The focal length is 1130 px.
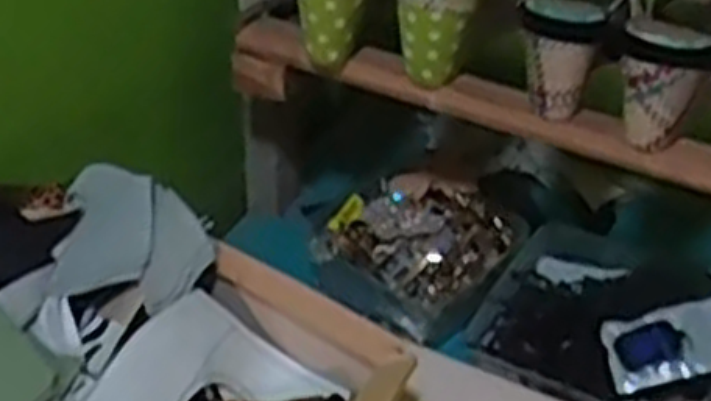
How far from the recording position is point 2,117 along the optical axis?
0.867 metres

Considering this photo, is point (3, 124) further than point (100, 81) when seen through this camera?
No

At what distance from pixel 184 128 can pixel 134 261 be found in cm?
38.0

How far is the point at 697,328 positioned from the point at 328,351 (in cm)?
35.6

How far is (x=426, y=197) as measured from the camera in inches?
42.10

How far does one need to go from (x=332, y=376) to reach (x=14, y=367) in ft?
0.657

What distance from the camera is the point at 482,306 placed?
953 mm

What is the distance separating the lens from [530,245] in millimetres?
1042

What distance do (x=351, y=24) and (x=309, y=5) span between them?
3.5 centimetres

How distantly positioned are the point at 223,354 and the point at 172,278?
59mm

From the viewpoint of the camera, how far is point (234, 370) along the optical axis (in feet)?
2.375

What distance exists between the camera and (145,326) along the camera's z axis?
693 mm

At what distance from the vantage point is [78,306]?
702 mm

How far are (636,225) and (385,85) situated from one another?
1.321 feet

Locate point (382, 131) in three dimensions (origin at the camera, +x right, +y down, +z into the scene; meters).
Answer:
(0.030, -0.076, 1.263)

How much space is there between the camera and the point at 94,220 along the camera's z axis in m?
0.738

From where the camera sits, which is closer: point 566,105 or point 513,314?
point 566,105

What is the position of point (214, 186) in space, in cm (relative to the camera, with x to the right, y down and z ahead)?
(-14.1, -1.4, 112.9)

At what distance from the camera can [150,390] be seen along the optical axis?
670 mm

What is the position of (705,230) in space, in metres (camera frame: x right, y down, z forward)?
(0.353, 0.030, 1.148)
